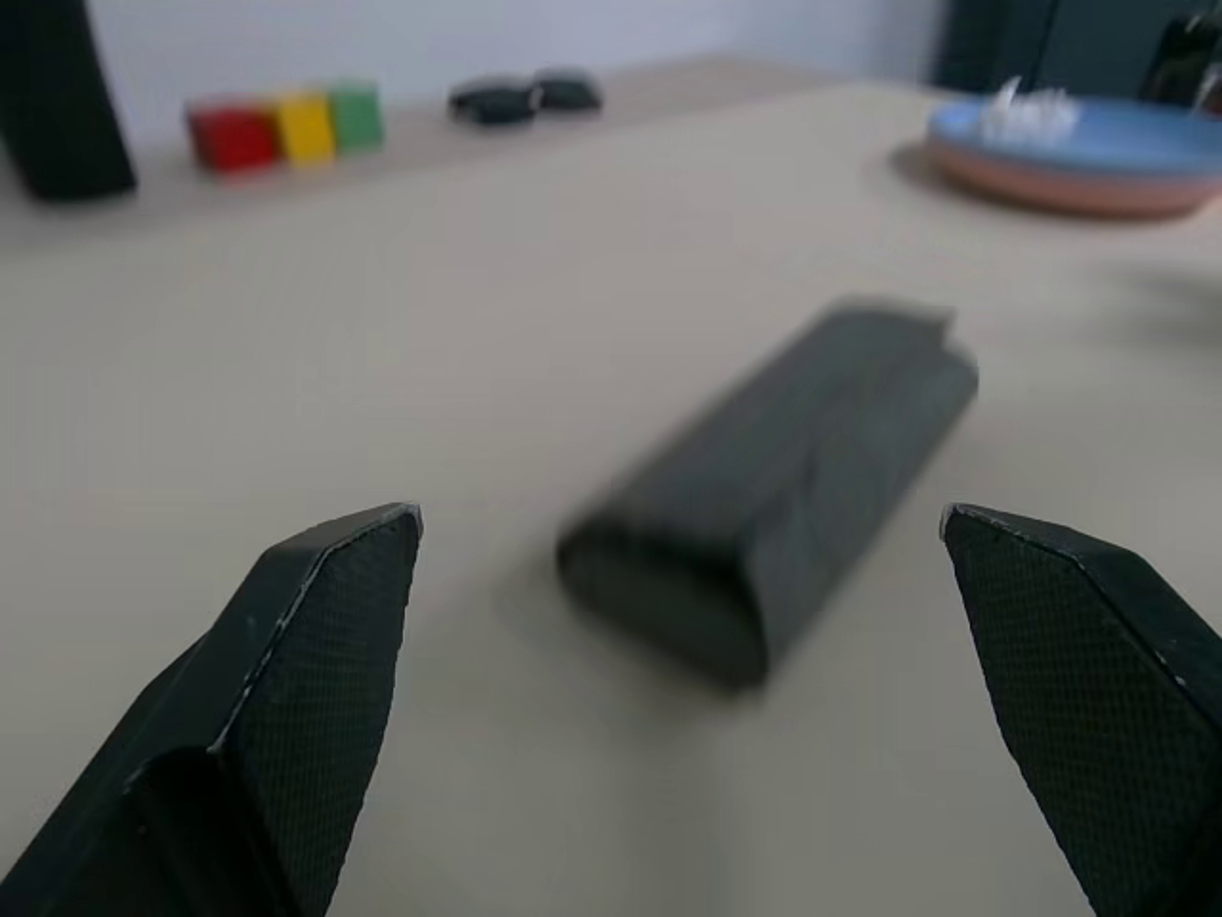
camera depth of the case - 177 millimetres
the case width estimate - 57 millimetres
